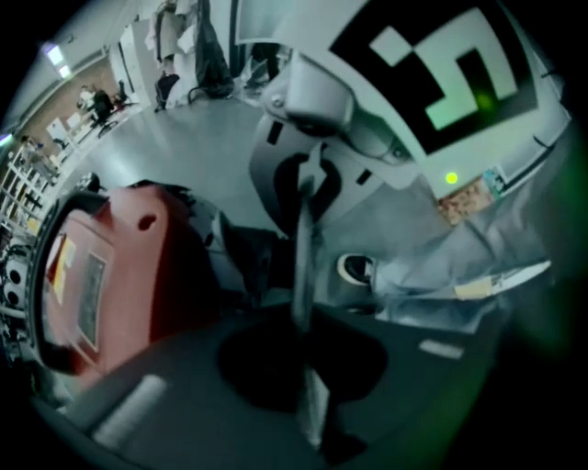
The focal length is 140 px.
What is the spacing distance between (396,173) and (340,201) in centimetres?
4.6

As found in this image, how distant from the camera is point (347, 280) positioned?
0.493 meters

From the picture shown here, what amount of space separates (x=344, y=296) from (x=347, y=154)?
49.5cm

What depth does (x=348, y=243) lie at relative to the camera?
0.571 meters

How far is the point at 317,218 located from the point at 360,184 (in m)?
0.046

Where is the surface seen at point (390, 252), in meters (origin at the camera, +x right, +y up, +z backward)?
(0.472, -0.096, -0.602)

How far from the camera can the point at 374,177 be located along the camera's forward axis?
9.1 cm

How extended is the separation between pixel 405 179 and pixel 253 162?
0.375ft

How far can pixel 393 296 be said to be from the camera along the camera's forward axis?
42.0 centimetres

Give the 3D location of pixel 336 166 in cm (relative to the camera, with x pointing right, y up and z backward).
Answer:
(3.0, 4.9, -9.4)

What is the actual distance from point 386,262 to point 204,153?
1135 millimetres

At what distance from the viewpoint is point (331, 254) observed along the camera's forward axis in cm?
53.4

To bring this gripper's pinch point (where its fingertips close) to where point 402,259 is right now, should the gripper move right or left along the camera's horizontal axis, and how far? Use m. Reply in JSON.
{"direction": "right", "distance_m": 0.362}

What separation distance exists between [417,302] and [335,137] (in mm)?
509

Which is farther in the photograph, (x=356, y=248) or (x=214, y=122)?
(x=214, y=122)

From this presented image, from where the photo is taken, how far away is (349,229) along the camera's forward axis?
604 millimetres

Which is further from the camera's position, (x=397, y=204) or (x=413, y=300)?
(x=397, y=204)

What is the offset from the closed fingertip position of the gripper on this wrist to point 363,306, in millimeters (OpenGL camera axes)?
(248, -221, -346)

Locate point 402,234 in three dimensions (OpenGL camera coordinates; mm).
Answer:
(614, -6, -676)

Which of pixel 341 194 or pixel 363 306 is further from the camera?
pixel 363 306

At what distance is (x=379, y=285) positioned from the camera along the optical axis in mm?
432

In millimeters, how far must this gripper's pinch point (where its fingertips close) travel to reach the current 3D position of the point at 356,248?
525

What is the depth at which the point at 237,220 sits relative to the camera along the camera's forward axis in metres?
0.573

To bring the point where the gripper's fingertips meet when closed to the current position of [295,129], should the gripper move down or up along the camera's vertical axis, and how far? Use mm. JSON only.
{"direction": "up", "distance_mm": 121}

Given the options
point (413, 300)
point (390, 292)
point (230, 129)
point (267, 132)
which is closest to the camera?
point (267, 132)

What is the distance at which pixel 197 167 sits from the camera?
26.49 inches

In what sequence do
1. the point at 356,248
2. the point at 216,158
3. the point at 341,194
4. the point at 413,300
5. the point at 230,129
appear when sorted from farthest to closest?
the point at 230,129, the point at 216,158, the point at 356,248, the point at 413,300, the point at 341,194
